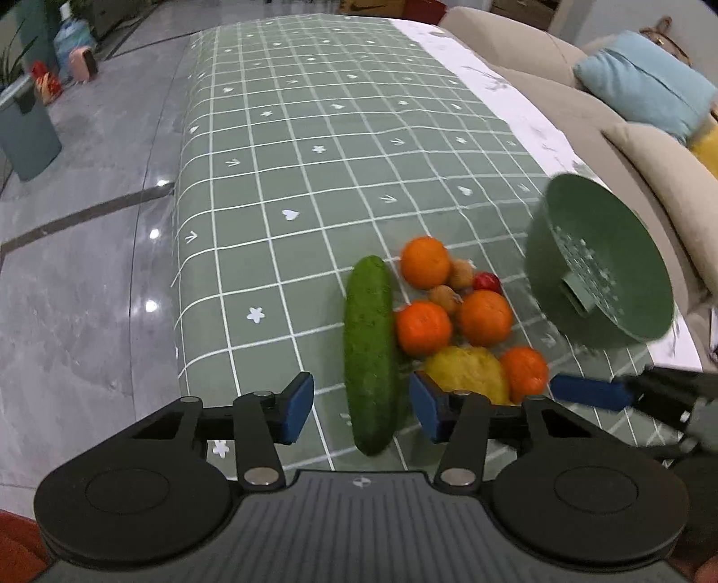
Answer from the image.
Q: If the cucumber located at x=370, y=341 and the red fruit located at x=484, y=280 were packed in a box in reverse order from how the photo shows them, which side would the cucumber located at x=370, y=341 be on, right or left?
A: Right
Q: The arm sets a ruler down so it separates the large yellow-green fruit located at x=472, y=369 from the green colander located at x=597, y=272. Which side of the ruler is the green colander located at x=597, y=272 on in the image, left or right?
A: Right
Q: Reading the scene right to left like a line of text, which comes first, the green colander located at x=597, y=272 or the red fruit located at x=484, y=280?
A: The green colander
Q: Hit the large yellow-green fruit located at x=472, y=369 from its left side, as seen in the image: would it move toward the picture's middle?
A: No
